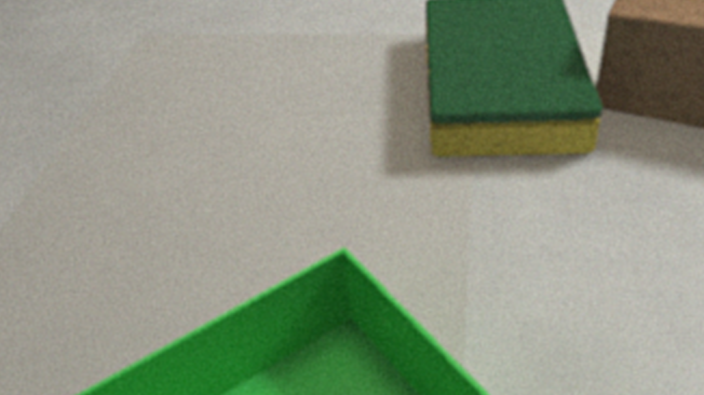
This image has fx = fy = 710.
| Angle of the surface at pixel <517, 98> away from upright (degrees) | 90 |
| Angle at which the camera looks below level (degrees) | 43 |
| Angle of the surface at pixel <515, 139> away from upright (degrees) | 1 |
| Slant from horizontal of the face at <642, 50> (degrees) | 90 |
